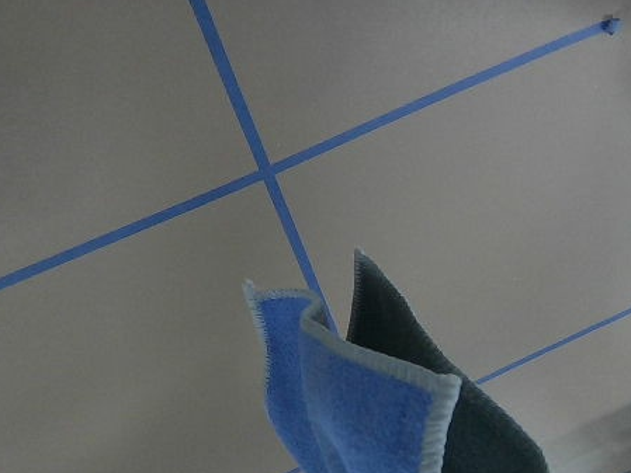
How distant is the surface at (x=610, y=331) from the surface at (x=11, y=34) in centimetres? -> Approx. 73.9 cm
Depth estimate for the surface at (x=360, y=139), please. Measure in centimetres. -> Approx. 54.5 cm
How far from the camera would you say the surface at (x=172, y=470) is in centimetres? -> Approx. 70.2 cm
Which of the surface at (x=159, y=458) and the surface at (x=503, y=82) is the camera farther from? -> The surface at (x=159, y=458)
The surface at (x=66, y=247) is how far from the camera in centimetres? -> Approx. 51.7 cm
